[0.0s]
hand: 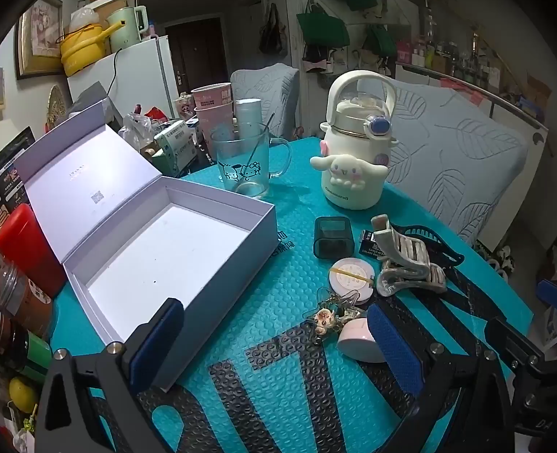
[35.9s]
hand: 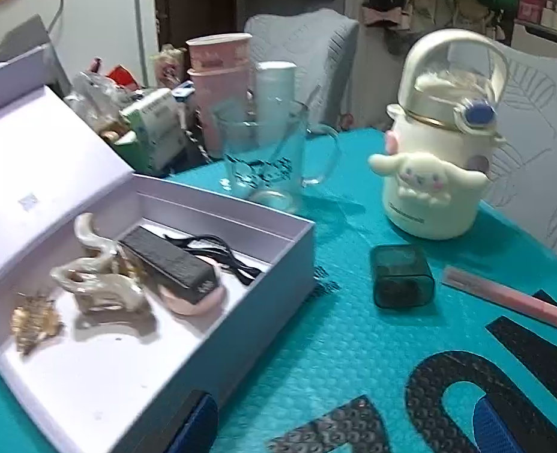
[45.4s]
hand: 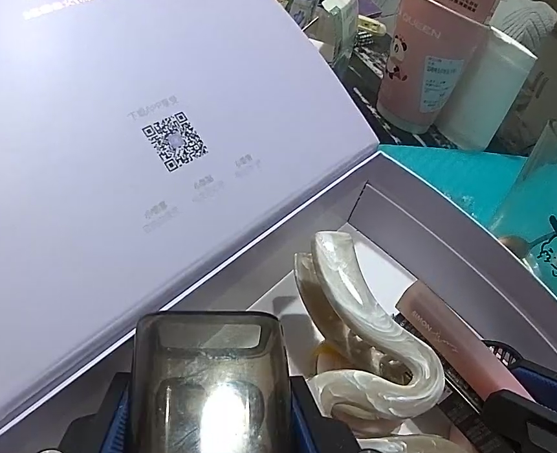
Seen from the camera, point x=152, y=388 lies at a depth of 88mm.
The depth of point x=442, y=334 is 147mm.
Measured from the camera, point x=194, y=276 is 126mm away.
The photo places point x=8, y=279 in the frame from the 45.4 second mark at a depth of 91mm.
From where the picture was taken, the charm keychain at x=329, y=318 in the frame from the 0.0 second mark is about 170mm away.
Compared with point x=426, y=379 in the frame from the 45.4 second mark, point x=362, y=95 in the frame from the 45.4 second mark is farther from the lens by 270mm.
